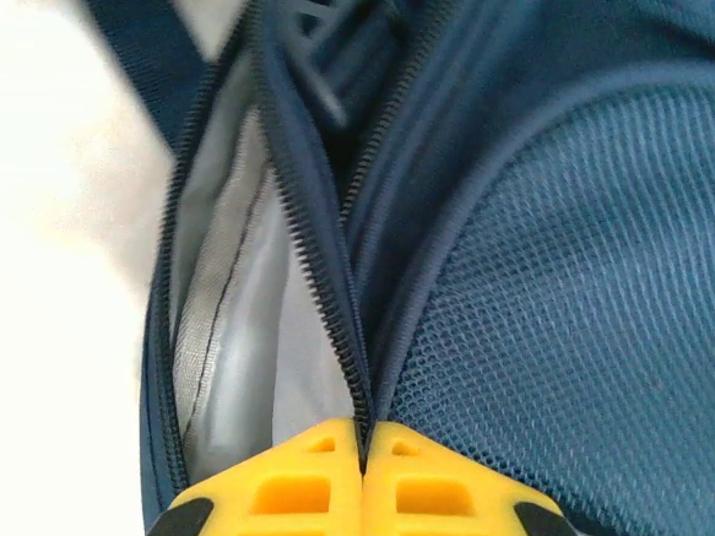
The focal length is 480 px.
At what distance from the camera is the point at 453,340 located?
11.9cm

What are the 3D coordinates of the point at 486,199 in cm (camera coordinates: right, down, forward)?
(3.3, -1.7, 12.3)

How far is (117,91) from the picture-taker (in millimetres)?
135

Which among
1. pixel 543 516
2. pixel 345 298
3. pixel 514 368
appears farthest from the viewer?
pixel 514 368

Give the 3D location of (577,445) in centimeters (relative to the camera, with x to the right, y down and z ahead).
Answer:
(5.5, 4.5, 12.0)

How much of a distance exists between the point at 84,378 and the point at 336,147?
9.7 cm

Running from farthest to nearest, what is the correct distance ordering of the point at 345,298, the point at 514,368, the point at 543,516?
the point at 514,368 > the point at 345,298 > the point at 543,516

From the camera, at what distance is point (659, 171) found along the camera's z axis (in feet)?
0.414

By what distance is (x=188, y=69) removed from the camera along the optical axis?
0.452ft

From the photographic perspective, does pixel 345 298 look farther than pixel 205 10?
No

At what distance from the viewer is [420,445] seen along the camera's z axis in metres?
0.080

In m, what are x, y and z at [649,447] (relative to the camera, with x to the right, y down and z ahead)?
(0.075, 0.046, 0.121)

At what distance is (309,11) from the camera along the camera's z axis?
118 mm

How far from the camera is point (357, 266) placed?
0.382ft

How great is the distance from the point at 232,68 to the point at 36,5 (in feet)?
0.175

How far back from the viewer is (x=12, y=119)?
0.414 feet

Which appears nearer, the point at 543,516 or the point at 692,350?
the point at 543,516

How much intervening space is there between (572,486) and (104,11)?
174 mm

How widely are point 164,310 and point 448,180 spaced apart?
80 mm

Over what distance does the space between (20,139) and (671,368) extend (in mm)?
181

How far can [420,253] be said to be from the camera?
4.78 inches

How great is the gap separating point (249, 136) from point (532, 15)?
8.6 centimetres

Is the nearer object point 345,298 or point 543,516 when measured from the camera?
point 543,516
